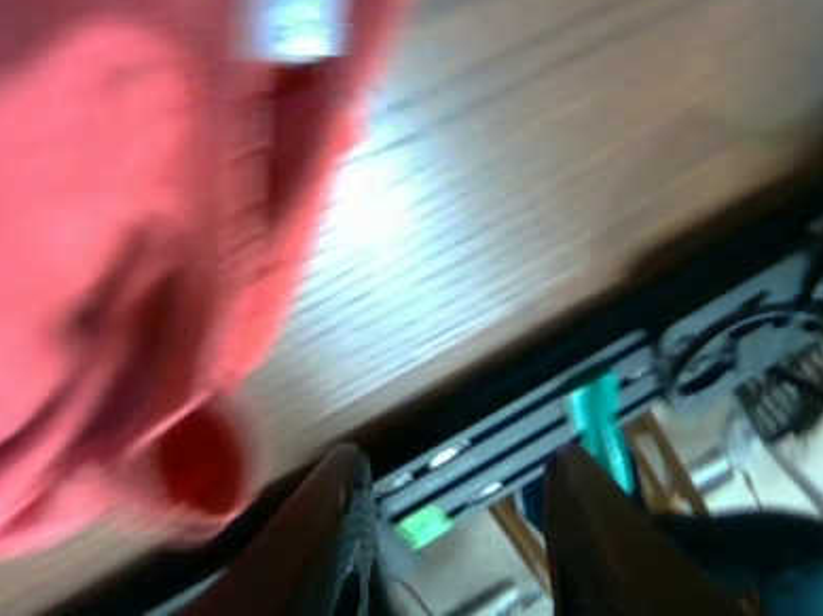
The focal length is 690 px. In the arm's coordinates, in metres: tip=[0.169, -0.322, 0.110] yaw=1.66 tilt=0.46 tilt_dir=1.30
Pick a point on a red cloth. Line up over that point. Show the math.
Red cloth: pixel (53, 172)
Where the gripper would land: (268, 122)
Offset right in the image ≈ -0.045 m
Offset up in the image ≈ 0.019 m (as if seen from straight overhead; perspective puts the point's pixel below the landing spot)
Image right, in the arm's axes = (cos(yaw), sin(yaw)) = (cos(1.66), sin(1.66)) = (-0.089, 0.996)
Image up, in the arm's axes = (-sin(yaw), cos(yaw)) = (-0.996, -0.089)
Move = offset right · image right + offset up · image up = -0.045 · (-0.089, 0.996) + 0.019 · (-0.996, -0.089) = (-0.015, -0.047) m
Target = tip + move = (0.169, -0.322) + (-0.015, -0.047) = (0.154, -0.369) m
Distance to move = √((-0.015)² + (-0.047)²) = 0.049 m
Lined up before moving (within 0.02 m)? 0.049 ≥ 0.02, so no
